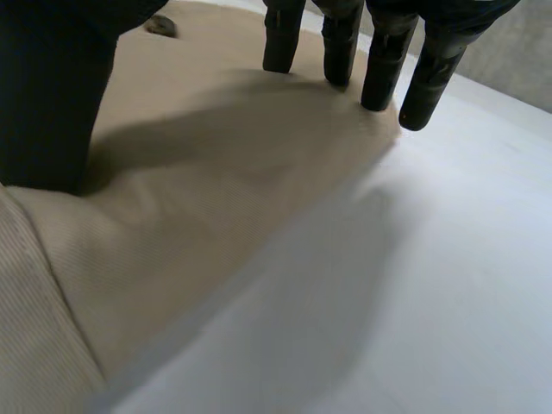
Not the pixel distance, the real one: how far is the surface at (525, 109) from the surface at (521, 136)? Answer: 11.3 cm
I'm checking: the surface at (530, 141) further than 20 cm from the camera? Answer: yes
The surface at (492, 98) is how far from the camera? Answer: 47.4 cm
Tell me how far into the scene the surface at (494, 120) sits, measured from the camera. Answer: 41.4 cm
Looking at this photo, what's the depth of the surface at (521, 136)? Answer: 38.6 cm
